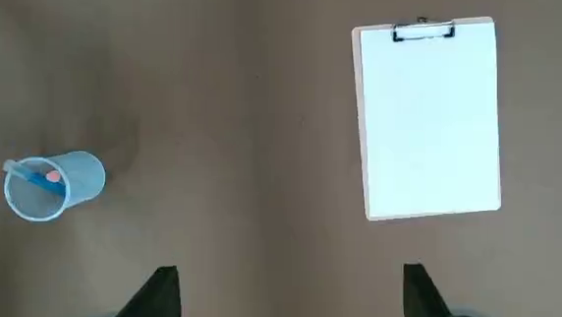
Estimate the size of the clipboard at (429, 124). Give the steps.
True size ≈ 31.6 cm
Edge pixels: (422, 17), (435, 214)
Size in pixels = √((435 − 422)² + (214 − 17)²) = 197 px
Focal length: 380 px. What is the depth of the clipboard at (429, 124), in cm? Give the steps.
Depth = focal length × true size / size in pixels = 380 × 31.6 / 197 = 61.0 cm
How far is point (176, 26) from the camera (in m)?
0.596
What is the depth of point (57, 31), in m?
0.596
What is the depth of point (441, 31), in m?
0.598
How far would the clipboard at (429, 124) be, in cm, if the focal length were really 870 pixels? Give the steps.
Depth = focal length × true size / size in pixels = 870 × 31.6 / 197 = 139.6 cm
